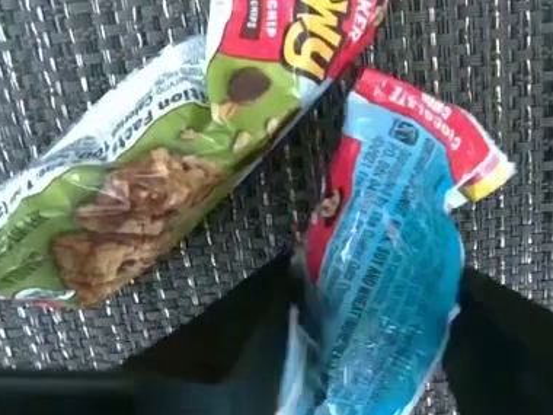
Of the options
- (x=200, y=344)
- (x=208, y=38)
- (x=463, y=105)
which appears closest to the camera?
(x=200, y=344)

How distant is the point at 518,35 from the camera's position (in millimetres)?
104

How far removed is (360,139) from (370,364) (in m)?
0.041

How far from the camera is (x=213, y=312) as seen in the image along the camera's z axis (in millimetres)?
77

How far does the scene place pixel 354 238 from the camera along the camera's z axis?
8.5cm

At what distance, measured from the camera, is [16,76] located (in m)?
0.107

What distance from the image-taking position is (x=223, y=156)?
0.084m

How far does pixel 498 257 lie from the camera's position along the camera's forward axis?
0.387 feet

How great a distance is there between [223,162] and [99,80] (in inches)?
1.68

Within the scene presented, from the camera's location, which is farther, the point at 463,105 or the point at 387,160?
the point at 463,105

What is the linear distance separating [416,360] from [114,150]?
67 millimetres

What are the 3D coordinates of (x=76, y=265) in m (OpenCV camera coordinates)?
(-0.040, 0.012, 0.096)

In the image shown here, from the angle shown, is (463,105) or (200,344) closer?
(200,344)

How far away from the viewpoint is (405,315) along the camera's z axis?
0.084 metres

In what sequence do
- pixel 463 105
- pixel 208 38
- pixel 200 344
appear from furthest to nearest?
pixel 463 105 > pixel 208 38 > pixel 200 344

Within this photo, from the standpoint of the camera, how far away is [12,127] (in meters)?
0.110

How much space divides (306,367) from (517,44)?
0.086 meters

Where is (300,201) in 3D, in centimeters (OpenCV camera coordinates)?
(0.6, -0.1, 11.4)

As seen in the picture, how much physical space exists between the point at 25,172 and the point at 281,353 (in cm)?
5.9

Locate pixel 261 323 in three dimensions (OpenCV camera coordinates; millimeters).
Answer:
(-2, 18, 74)

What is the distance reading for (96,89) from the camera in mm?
107

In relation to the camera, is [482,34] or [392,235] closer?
[392,235]

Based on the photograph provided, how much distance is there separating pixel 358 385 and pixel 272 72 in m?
0.059
